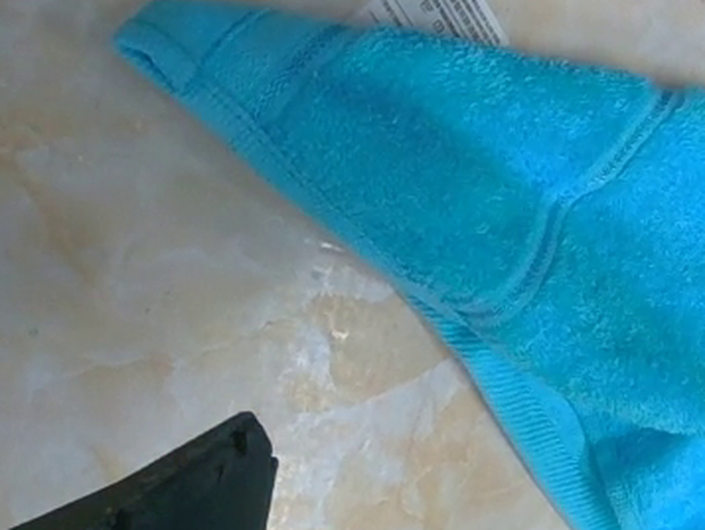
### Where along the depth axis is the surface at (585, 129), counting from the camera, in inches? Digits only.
8.5

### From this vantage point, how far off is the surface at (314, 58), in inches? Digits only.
7.1

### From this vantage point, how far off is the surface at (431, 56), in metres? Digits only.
0.195

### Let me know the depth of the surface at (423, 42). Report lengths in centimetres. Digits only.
19.3

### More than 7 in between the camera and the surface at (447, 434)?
Yes.

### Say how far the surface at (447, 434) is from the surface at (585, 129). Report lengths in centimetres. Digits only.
9.0

